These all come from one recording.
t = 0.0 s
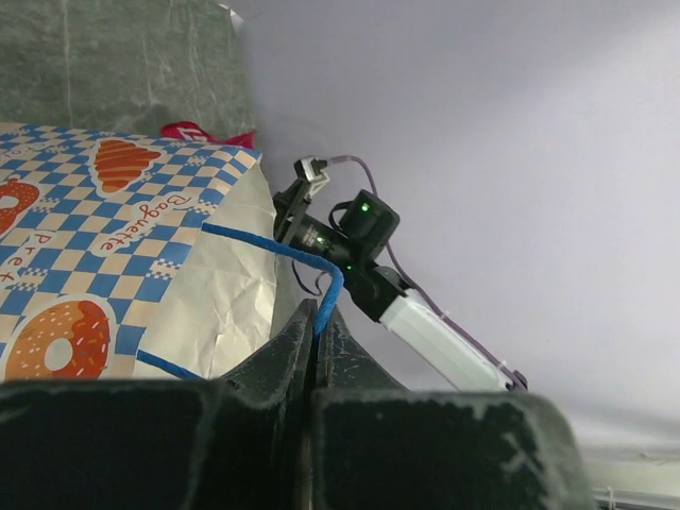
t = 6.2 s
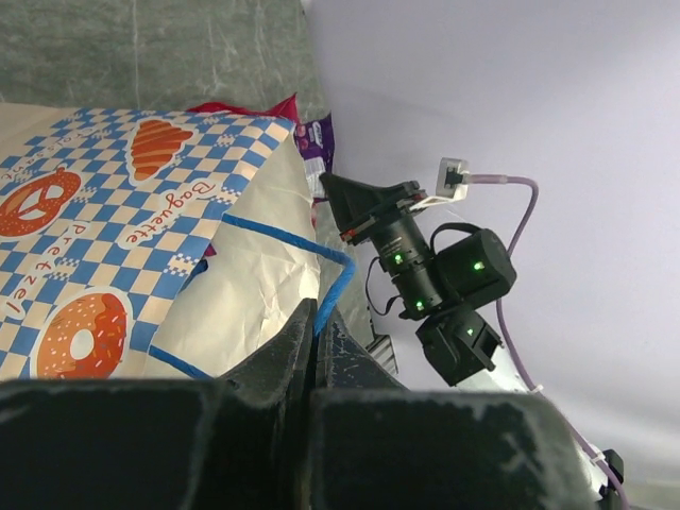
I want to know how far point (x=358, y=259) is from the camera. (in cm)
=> 86.3 cm
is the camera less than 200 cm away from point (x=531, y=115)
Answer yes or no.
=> yes
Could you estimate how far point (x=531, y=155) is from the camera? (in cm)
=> 67.0 cm
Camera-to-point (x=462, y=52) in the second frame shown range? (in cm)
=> 68.3 cm
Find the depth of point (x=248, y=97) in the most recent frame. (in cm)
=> 64.2 cm
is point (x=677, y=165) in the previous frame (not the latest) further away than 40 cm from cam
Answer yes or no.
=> yes
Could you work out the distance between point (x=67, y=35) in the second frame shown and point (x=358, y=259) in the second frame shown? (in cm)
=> 59.0 cm
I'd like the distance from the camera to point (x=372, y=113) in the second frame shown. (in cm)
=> 79.9 cm
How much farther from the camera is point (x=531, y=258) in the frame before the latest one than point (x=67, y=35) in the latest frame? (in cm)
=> 30.9 cm
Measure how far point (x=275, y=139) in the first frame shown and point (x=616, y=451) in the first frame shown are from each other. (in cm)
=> 94.2 cm
